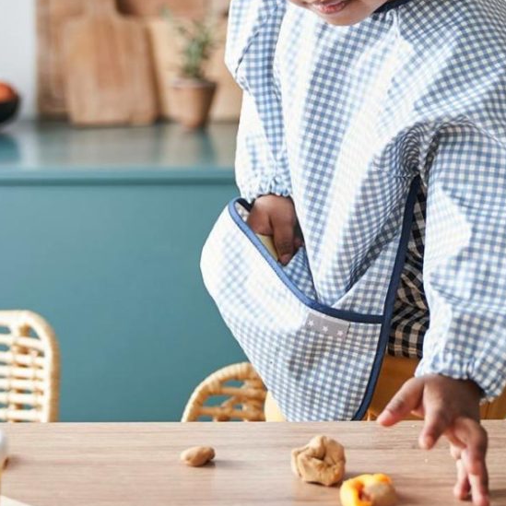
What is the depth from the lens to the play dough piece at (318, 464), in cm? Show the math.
Edge pixels: (291, 461), (345, 461)
Physical size across the view ≈ 4.1 cm
Size in pixels = 345 - 291 = 54 px
Focal length ≈ 1390 px
Distance = focal length * physical size / size in pixels = 1390 * 4.1 / 54 = 105.5 cm
